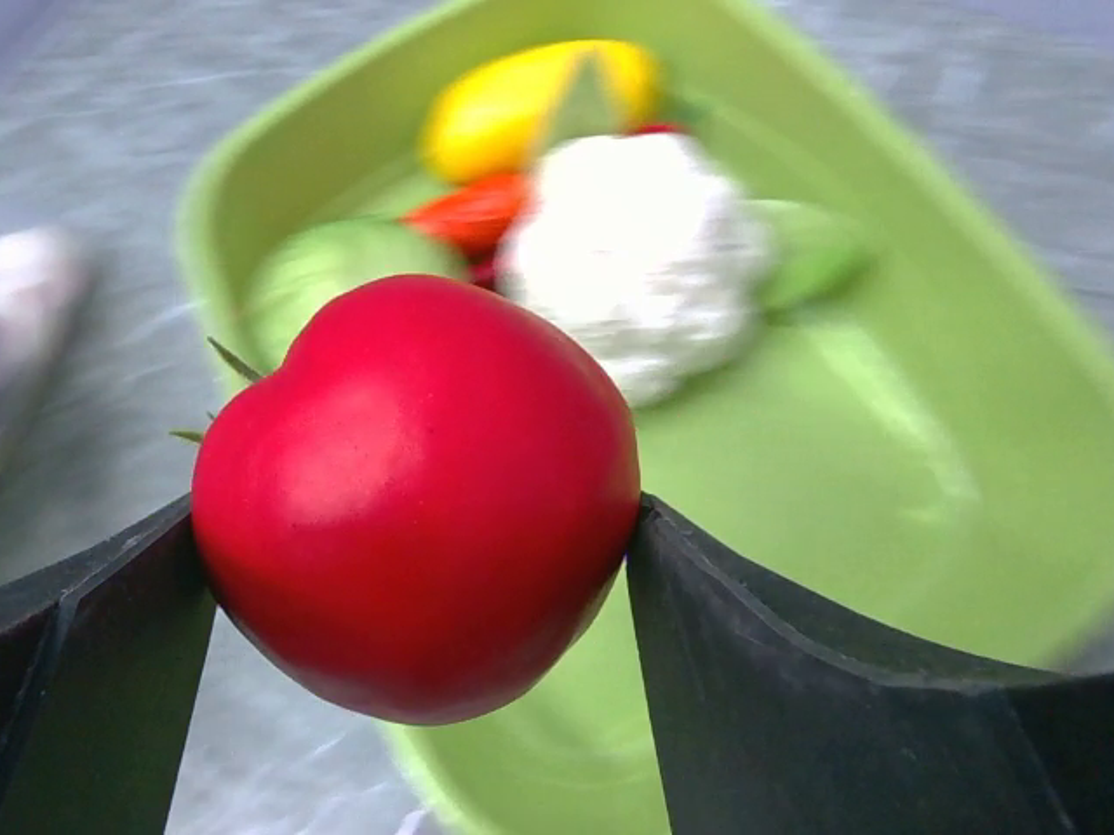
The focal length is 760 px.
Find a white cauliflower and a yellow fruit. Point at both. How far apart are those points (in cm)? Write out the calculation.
White cauliflower: at (632, 260), depth ≈ 29.5 cm
Yellow fruit: at (493, 105), depth ≈ 37.0 cm
Offset in the image plane ≈ 10.5 cm
Depth offset = 37.0 - 29.5 = 7.5 cm
Distance = √(offset in the image plane² + depth offset²) = √(10.5² + 7.5²) = 12.9 cm
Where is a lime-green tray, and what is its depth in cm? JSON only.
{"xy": [919, 453], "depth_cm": 32.3}
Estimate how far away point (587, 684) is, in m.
0.317
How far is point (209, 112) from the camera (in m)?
0.482
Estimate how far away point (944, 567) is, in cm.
30.3
